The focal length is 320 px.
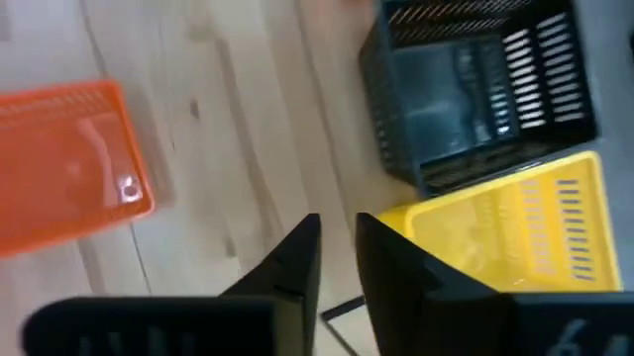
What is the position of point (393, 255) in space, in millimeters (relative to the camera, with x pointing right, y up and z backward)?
(18, -18, -74)

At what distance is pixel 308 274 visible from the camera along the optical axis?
0.066m

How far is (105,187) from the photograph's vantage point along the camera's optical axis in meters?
0.299

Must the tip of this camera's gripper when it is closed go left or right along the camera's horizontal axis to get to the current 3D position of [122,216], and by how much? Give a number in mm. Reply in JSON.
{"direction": "left", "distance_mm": 180}

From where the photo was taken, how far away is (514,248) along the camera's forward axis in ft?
1.415

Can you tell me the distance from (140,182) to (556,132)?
1.495 feet

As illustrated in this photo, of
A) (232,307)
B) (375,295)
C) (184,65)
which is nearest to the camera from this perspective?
(232,307)

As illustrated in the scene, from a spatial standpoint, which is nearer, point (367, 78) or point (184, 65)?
point (184, 65)

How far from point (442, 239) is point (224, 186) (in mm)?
280

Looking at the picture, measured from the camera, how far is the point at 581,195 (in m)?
0.341

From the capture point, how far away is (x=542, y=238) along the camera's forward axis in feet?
1.298

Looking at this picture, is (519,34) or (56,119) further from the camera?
(519,34)

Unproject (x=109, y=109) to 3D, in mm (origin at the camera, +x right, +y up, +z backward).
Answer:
(-187, 63, -293)

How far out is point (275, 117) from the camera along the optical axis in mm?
351

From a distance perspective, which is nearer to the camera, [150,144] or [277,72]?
[150,144]

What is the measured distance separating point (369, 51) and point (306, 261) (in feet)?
1.067

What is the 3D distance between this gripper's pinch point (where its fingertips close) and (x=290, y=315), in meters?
0.069

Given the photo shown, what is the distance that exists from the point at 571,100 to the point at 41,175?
533 mm

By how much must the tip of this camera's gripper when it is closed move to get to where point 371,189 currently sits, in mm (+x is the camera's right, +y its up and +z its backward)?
(58, 5, -278)

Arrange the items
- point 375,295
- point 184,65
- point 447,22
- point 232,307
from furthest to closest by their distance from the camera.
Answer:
1. point 447,22
2. point 184,65
3. point 375,295
4. point 232,307

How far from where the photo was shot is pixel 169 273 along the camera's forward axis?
0.316 m

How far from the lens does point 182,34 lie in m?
0.323

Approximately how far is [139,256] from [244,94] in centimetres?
19.1

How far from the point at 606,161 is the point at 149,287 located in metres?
0.704

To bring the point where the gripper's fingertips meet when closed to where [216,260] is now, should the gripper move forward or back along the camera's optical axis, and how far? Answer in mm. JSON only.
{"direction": "forward", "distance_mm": 220}

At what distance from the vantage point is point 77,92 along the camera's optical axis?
25.0 cm

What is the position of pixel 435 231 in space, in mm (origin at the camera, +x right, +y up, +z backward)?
(154, -68, -413)
